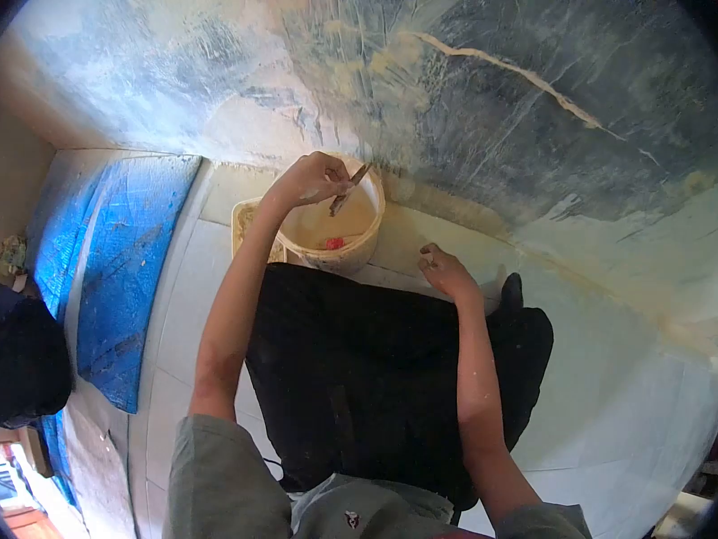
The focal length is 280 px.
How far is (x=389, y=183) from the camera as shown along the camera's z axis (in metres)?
0.54

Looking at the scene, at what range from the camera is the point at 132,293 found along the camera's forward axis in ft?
1.80

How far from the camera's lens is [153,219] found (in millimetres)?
594

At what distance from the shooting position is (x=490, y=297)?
549mm

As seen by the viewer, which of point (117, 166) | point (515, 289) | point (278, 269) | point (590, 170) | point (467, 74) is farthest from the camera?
point (117, 166)

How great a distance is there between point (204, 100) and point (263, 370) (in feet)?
1.66

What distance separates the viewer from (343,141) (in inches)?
17.76

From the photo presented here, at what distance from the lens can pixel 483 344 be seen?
1.190 ft

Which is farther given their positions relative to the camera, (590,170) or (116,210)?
(116,210)

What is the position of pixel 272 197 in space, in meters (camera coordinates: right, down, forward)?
(-0.099, -0.083, 0.300)

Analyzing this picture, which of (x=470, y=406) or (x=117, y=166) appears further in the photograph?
(x=117, y=166)

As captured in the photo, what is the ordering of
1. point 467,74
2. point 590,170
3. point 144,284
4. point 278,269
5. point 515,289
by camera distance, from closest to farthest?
1. point 467,74
2. point 590,170
3. point 278,269
4. point 515,289
5. point 144,284

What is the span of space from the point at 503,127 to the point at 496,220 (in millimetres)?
261

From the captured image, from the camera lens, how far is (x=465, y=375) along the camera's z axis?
360 mm

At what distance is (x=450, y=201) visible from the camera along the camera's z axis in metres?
0.53

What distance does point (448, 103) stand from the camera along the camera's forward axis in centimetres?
29.7

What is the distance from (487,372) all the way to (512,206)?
0.992ft

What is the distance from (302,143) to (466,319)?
1.393ft

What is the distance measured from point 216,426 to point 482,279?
553mm

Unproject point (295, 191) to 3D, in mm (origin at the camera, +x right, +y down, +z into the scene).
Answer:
(-75, -92, 312)

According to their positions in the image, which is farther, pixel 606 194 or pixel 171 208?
pixel 171 208

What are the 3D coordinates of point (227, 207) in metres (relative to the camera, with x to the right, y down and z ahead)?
(-0.323, -0.156, 0.615)

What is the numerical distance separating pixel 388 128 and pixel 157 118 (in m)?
0.58
